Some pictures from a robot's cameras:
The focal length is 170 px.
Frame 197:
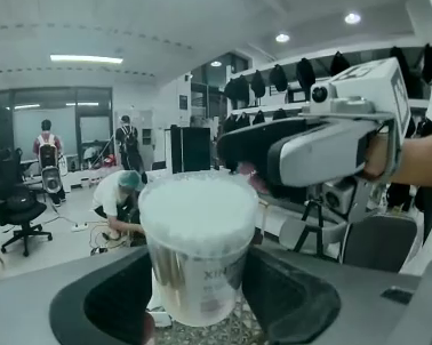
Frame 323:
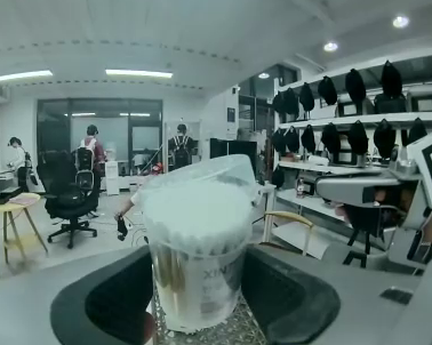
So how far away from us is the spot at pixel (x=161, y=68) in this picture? 3.27 metres.
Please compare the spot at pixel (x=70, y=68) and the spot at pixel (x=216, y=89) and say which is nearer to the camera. The spot at pixel (x=70, y=68).
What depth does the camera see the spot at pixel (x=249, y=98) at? 5.93 metres.
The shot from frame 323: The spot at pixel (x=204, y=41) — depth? 2.38 metres.
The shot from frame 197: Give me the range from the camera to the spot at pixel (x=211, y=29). 2.29 metres.
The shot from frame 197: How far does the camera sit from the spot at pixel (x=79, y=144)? 3.60 metres.
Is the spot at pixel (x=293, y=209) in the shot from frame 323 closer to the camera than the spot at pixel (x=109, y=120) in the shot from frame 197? Yes.
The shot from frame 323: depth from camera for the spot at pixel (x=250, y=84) 5.92 metres.
